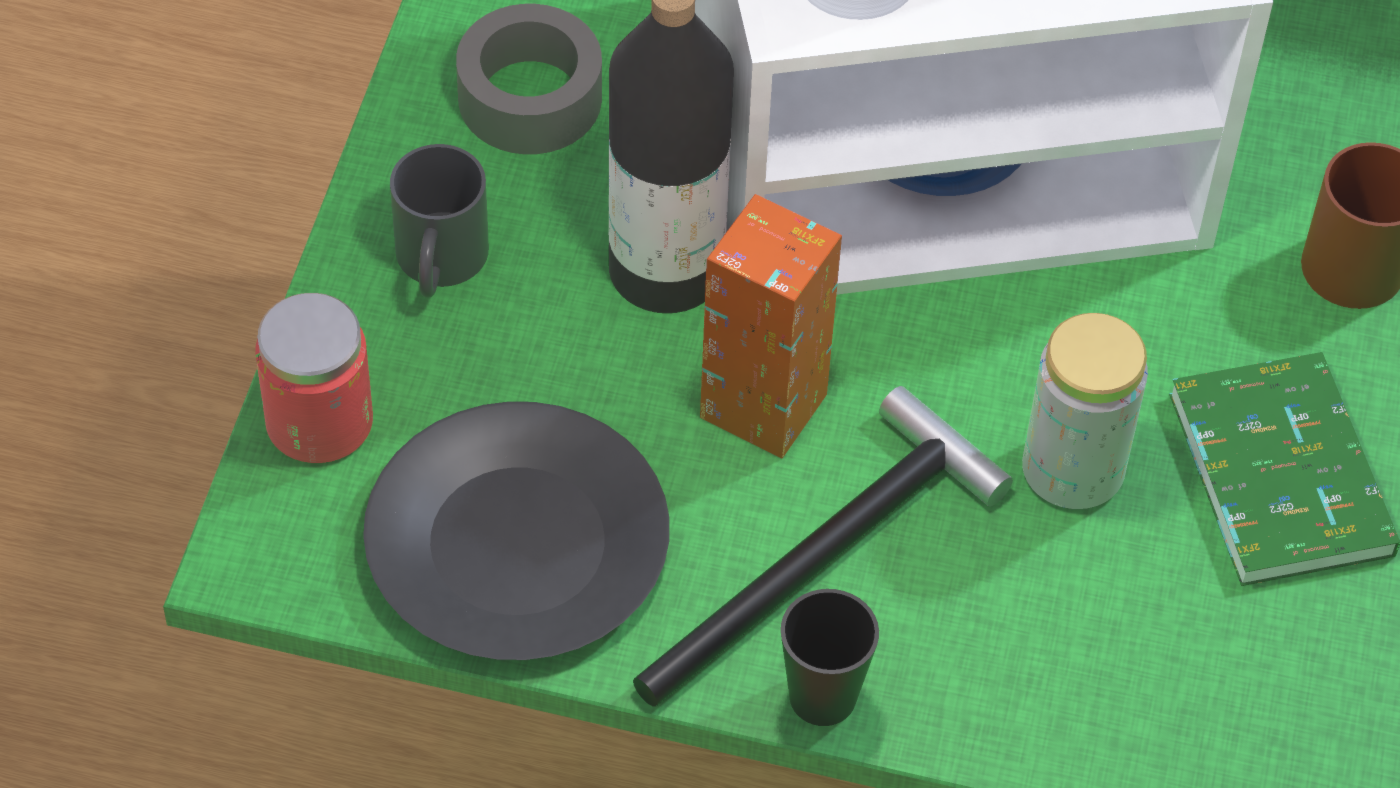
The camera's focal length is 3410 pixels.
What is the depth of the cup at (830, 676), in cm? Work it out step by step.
Physical size ≈ 9.8 cm
Edges: (830, 589), (830, 725)
Size in pixels = 725 - 589 = 136 px
Distance from the camera = focal length × physical size / size in pixels = 3410 × 9.8 / 136 = 245.7 cm
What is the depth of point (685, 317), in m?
2.568
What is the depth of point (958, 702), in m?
2.384
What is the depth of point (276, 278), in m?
3.593
